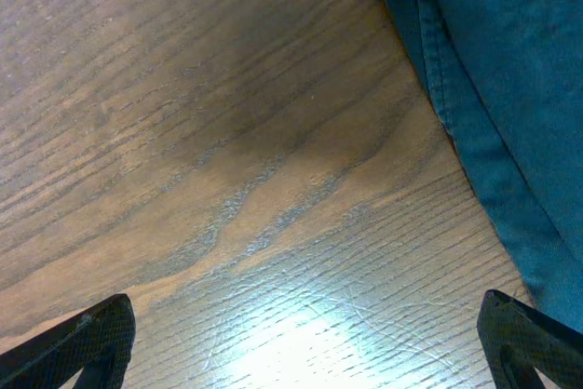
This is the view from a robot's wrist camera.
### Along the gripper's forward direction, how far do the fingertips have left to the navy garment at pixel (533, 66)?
9.2 centimetres.

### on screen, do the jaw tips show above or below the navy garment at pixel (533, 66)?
Below.

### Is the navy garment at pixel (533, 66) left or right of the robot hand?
Right.

